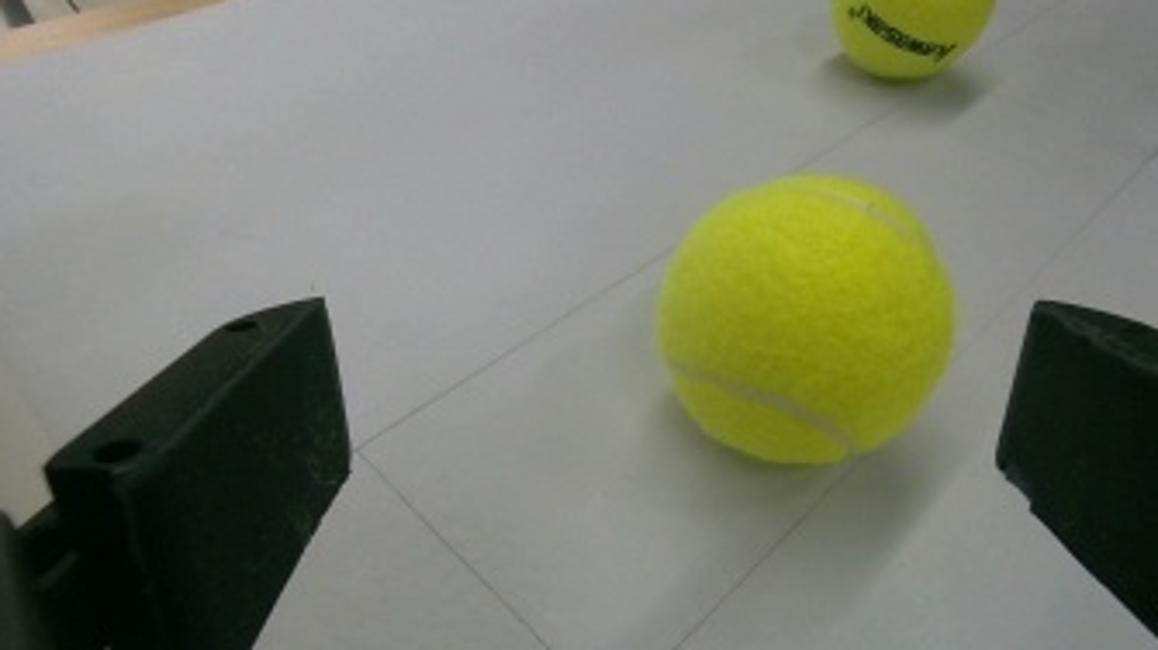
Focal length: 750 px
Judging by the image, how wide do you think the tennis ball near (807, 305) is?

The tennis ball near (807, 305): about 0.062m.

